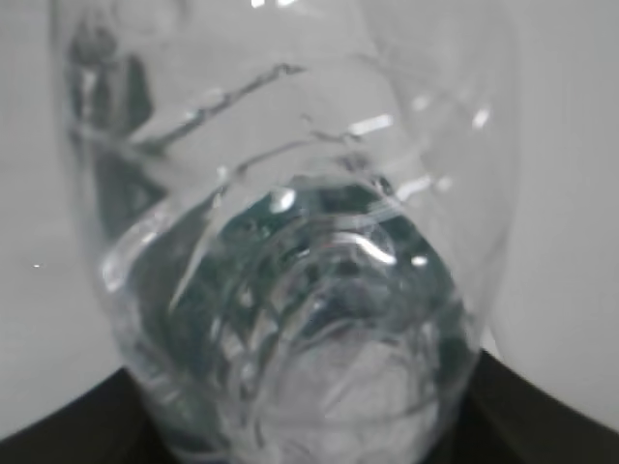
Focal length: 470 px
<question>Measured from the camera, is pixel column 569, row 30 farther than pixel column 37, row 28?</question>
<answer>Yes.</answer>
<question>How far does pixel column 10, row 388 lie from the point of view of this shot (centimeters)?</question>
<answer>18.8 cm.</answer>
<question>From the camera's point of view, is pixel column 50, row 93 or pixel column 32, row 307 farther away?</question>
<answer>Pixel column 50, row 93.</answer>
